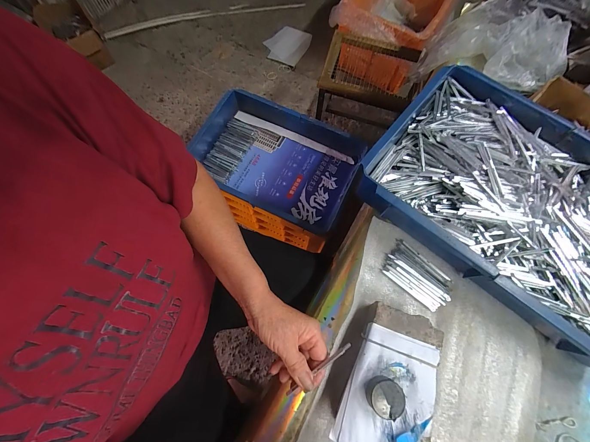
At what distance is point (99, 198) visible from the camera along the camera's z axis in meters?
0.188

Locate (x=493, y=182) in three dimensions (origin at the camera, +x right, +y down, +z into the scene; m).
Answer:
(0.292, -0.056, 0.388)

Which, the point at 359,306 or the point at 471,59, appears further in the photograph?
the point at 471,59

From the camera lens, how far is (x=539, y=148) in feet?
1.303

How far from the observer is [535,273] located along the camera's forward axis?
1.172 ft

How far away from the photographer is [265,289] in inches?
12.34

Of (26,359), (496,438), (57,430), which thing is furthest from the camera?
(496,438)

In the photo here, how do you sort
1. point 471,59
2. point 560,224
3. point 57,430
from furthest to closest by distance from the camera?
point 471,59
point 560,224
point 57,430

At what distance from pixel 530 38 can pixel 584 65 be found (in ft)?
0.351

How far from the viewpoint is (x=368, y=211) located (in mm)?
434

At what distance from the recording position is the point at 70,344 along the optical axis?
19.2 cm

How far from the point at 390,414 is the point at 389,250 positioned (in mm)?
204

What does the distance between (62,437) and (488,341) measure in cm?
45.7

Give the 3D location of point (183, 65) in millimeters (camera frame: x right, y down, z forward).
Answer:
(-455, -633, 1075)

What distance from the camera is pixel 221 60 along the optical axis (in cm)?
111.3

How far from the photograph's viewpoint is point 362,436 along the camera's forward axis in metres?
0.295

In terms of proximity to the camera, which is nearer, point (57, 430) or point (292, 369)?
point (57, 430)

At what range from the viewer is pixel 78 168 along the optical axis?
172 mm

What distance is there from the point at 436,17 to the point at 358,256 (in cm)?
95.3

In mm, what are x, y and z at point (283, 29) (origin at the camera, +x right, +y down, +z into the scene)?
(-47, -790, 1091)

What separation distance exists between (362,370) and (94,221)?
314 millimetres

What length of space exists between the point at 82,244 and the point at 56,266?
0.019 metres

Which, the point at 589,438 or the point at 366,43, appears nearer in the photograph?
the point at 589,438
